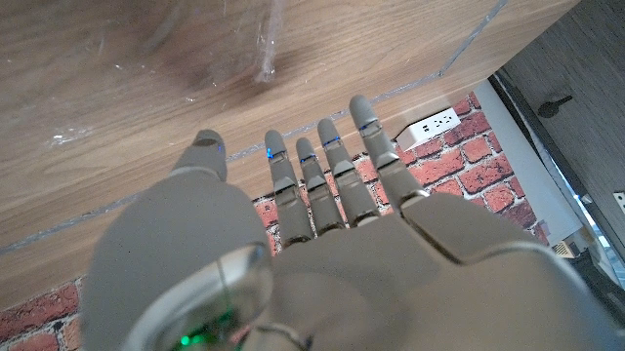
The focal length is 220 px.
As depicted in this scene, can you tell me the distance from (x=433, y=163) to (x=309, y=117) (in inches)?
19.82

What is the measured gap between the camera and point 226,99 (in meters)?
0.19

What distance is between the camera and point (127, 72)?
13.4 cm

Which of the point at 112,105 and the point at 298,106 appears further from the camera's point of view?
the point at 298,106

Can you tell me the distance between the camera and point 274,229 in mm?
541

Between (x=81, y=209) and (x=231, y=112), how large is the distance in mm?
206

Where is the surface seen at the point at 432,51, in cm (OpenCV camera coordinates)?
(15.5, -14.9, 27.1)

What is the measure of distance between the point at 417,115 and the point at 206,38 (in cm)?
49.1

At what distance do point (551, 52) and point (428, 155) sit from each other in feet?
4.14

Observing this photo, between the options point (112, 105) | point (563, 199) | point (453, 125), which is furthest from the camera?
point (563, 199)

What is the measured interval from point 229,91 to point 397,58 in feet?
0.64

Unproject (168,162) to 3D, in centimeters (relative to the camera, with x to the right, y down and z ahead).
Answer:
(-15.3, -1.9, 23.9)

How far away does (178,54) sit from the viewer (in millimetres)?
137

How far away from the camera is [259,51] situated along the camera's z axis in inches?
6.35

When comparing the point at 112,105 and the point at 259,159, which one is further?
the point at 259,159

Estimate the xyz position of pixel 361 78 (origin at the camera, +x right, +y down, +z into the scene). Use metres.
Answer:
(0.064, -0.112, 0.256)

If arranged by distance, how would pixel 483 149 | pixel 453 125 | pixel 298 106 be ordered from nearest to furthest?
pixel 298 106 < pixel 453 125 < pixel 483 149

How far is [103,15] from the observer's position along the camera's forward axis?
105mm

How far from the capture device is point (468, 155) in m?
0.65

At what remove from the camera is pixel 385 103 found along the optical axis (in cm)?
35.7

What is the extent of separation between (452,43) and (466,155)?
0.48 meters

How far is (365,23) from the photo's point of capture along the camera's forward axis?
0.600ft

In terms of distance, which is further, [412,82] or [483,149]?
[483,149]
